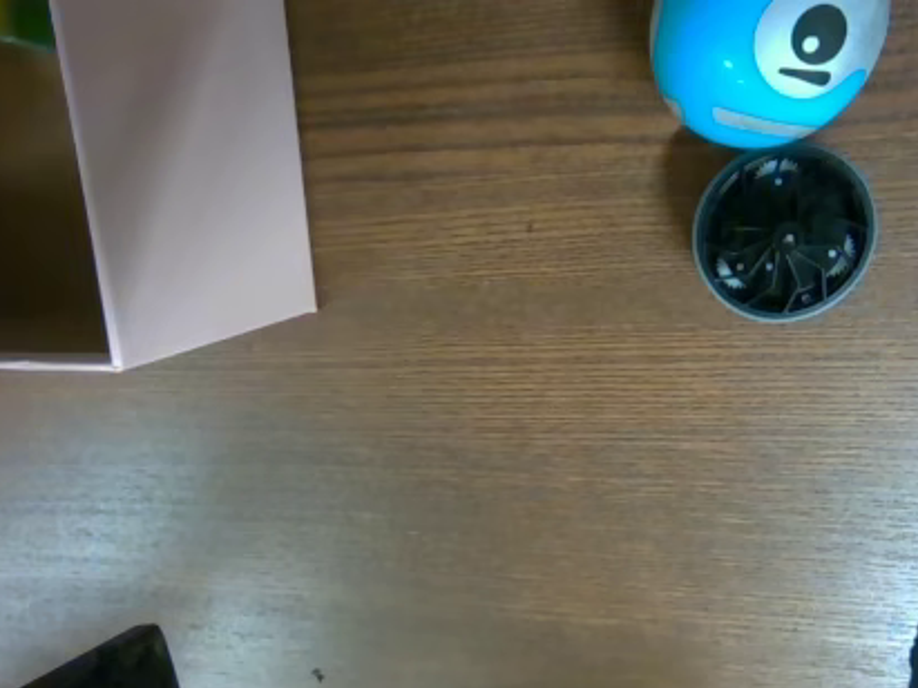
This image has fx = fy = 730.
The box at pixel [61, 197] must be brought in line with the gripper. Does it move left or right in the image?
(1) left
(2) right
2
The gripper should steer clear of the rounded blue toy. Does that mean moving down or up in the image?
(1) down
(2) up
1
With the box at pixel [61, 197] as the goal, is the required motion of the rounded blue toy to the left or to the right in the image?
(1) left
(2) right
1
